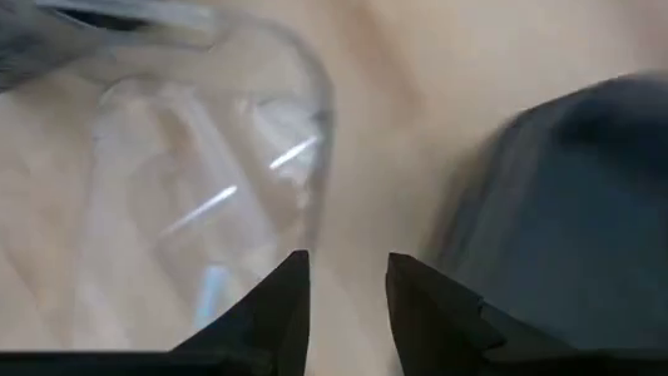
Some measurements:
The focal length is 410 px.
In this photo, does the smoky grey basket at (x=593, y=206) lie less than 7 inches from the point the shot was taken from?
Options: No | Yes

No

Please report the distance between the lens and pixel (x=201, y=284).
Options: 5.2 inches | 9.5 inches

9.5 inches

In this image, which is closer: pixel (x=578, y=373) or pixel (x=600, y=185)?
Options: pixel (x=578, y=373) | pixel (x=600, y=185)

pixel (x=578, y=373)

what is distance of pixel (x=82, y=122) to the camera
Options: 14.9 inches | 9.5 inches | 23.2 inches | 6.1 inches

9.5 inches

